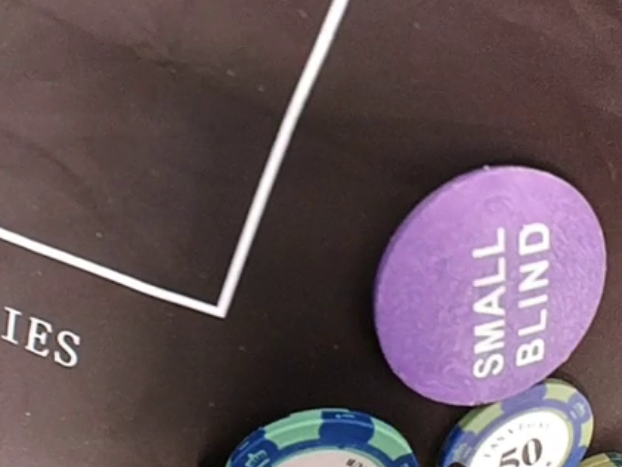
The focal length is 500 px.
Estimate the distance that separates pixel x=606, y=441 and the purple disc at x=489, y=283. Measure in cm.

6.6 centimeters

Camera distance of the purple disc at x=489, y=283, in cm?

8.4 centimeters

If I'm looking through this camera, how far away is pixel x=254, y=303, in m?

0.083 meters

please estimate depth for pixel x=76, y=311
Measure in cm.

8.0 centimeters

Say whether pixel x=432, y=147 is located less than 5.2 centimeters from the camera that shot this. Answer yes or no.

no

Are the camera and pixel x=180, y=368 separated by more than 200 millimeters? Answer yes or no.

no

